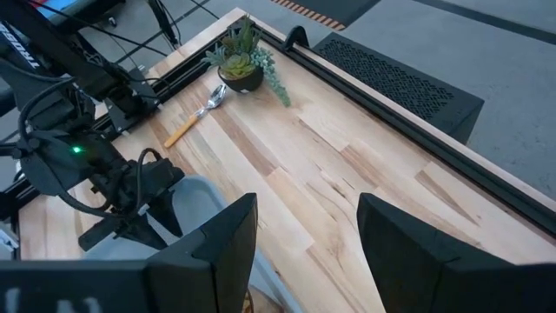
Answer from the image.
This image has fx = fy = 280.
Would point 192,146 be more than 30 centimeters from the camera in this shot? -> yes
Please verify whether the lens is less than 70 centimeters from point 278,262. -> yes
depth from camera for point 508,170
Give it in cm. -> Roughly 119.3 centimeters.
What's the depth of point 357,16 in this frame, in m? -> I'd estimate 2.044 meters.
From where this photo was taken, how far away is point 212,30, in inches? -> It's about 33.2 inches away.
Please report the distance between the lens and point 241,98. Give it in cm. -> Maybe 65.1 centimeters.
